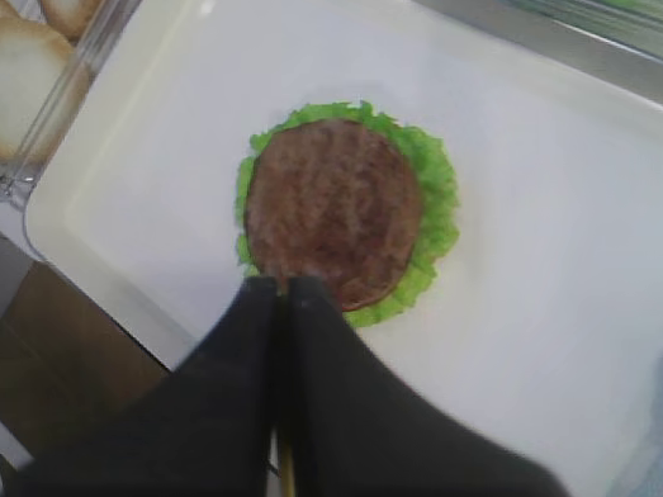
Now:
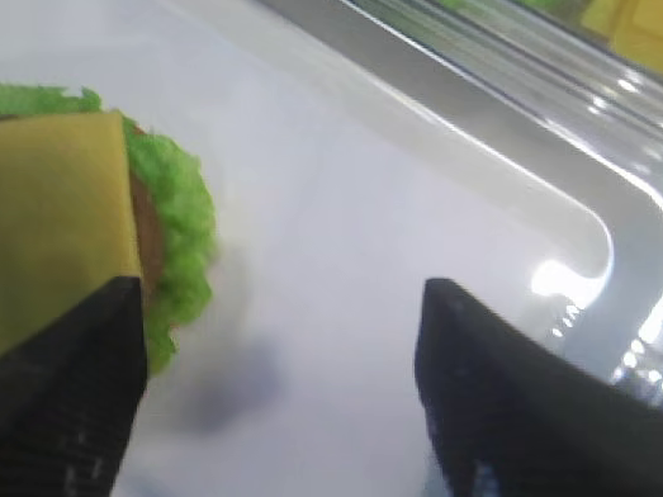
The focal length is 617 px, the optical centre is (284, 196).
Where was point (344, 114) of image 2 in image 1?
[551, 101]
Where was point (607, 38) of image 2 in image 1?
out of view
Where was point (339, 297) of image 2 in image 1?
[558, 237]
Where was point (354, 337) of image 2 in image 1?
[574, 268]
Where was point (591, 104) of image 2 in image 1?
out of view
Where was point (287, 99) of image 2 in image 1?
[504, 96]
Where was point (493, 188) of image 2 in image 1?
out of view
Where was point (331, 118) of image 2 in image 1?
[541, 105]
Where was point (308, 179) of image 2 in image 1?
[526, 151]
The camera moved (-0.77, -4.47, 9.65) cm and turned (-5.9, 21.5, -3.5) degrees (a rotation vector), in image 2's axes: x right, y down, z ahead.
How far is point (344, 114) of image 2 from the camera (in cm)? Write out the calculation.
Match in image 1: (551, 101)
Lens distortion: small
Corrected for the turn = (551, 101) rotated by (5.9, -21.5, 3.5) degrees = (314, 54)
Shift in y = 54 - 114 = -60 px
Pixels from centre = 54 - 196 = -142 px
Depth = (focal length · move down - pixels from centre · move ahead) / shift = (617 · (-4.47) - (-142) · 9.65) / (-60) = (-2757.99 - (-1370.3)) / (-60) = -1387.69 / (-60) = 23.1 cm
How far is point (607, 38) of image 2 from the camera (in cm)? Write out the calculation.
Match in image 1: out of view, so can't triangulate
Depth by eye ≈ 19.1 cm
